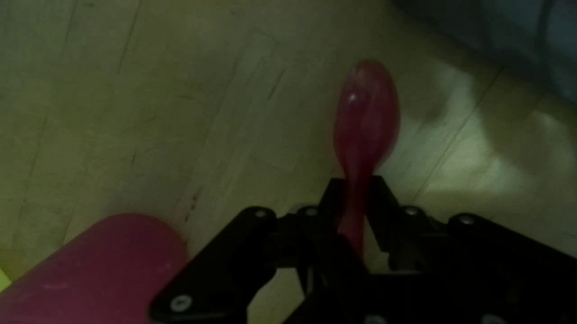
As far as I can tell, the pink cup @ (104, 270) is 12.4 cm from the camera.
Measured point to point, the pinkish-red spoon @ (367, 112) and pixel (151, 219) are 12.1 cm apart.
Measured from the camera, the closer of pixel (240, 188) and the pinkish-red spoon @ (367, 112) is the pinkish-red spoon @ (367, 112).
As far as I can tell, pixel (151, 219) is 17.2 cm from the camera.
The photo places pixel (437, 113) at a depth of 16.5 cm.
